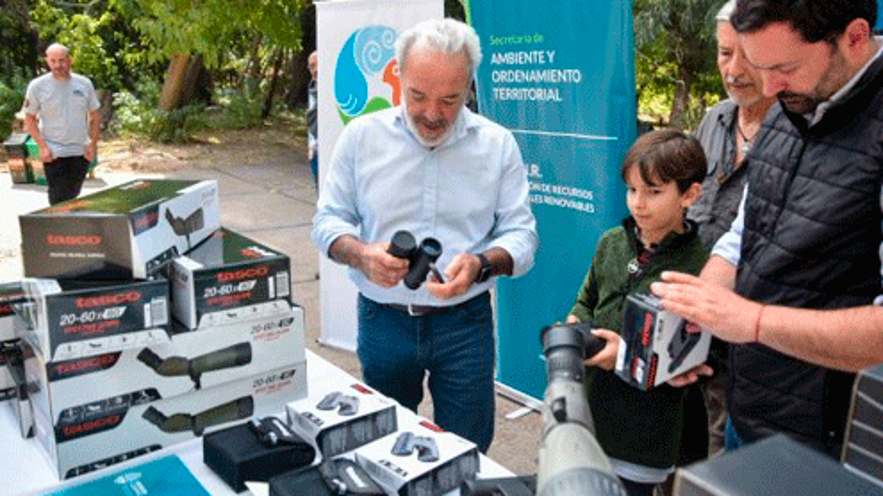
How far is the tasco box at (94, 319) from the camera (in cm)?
168.8
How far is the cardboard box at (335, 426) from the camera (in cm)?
175.6
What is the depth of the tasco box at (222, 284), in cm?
186.4
